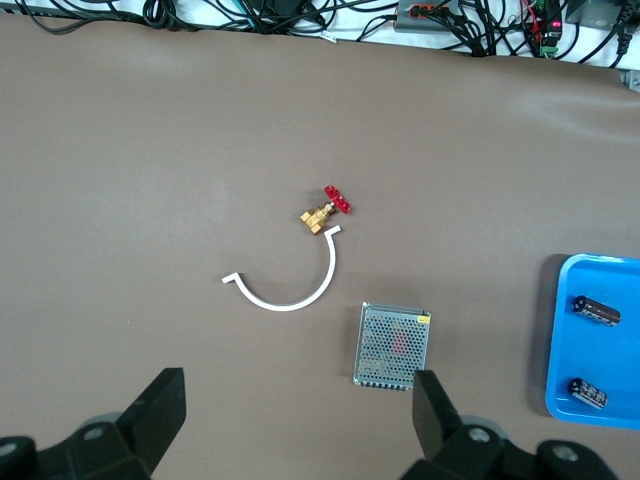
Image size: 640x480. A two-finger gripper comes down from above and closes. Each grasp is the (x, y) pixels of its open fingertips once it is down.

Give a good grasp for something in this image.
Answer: [[327, 208], [346, 194]]

